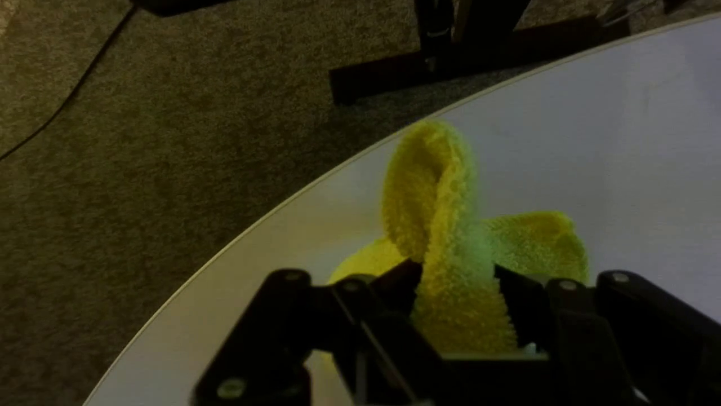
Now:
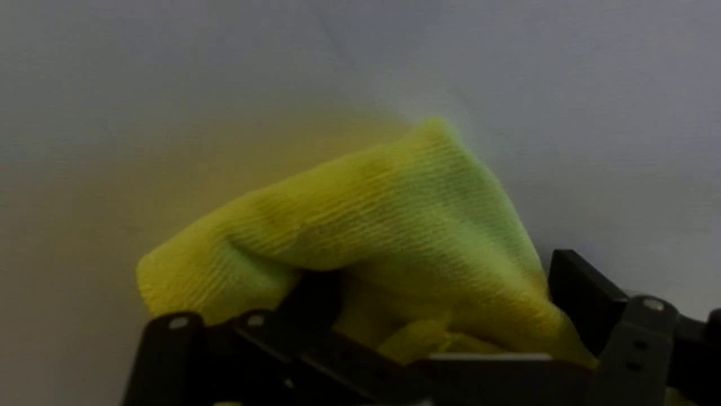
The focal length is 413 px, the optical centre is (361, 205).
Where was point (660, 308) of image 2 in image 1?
on the gripper
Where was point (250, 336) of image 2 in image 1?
on the gripper
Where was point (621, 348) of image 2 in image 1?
on the gripper
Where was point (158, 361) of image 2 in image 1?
on the gripper
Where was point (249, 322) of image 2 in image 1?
on the gripper
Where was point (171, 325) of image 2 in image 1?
on the gripper
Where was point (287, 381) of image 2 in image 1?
on the gripper
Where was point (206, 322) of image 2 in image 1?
on the gripper
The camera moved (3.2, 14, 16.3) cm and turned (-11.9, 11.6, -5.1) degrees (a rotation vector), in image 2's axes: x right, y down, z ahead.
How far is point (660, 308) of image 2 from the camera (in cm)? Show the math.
In image 1: it moves with the camera, so can't triangulate
Depth ≈ 11.3 cm
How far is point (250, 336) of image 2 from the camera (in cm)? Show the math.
In image 1: it moves with the camera, so can't triangulate
Depth ≈ 10.5 cm
